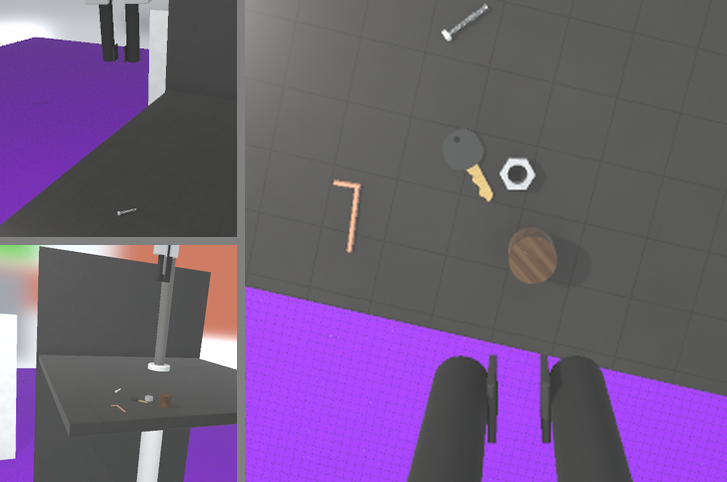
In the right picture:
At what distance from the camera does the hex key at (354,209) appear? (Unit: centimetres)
45.2 centimetres
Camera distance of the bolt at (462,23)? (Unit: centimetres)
42.3 centimetres
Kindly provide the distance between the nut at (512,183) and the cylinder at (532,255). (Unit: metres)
0.047 metres
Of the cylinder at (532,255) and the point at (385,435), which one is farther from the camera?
The point at (385,435)
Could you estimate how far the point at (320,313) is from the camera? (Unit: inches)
55.8 inches
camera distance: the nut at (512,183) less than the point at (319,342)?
Yes
